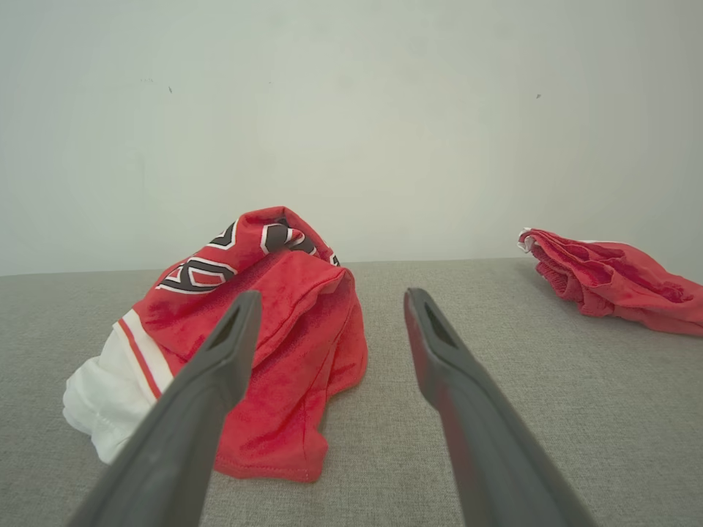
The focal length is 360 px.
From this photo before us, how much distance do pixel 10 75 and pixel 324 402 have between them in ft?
2.55

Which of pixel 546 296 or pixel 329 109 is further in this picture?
pixel 329 109

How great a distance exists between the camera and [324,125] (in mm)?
590

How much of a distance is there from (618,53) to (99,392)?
2.416 feet

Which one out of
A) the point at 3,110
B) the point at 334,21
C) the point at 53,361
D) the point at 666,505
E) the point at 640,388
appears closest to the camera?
the point at 666,505

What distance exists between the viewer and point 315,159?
607 millimetres

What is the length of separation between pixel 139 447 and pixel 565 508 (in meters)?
0.07

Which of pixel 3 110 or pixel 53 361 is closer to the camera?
pixel 53 361

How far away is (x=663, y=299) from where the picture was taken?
302 mm

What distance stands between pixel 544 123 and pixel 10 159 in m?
0.92

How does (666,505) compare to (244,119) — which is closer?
(666,505)

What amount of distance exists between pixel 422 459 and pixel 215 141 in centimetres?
57.7

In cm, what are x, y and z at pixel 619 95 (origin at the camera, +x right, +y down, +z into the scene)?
(40.0, -25.1, 54.9)

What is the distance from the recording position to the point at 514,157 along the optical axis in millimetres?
588

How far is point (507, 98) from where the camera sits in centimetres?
56.2

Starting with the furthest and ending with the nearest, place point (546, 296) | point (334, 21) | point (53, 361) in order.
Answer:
point (334, 21), point (546, 296), point (53, 361)

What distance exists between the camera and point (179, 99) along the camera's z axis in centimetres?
59.0

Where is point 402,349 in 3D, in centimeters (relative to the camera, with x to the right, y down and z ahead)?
(4.3, 7.2, 29.9)

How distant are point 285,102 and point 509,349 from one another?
49.2 cm

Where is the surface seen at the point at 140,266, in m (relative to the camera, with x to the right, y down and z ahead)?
(-0.410, 0.006, 0.692)

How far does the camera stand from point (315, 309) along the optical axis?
0.719 feet

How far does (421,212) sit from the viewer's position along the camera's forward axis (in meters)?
0.63

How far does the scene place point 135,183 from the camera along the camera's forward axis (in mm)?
638
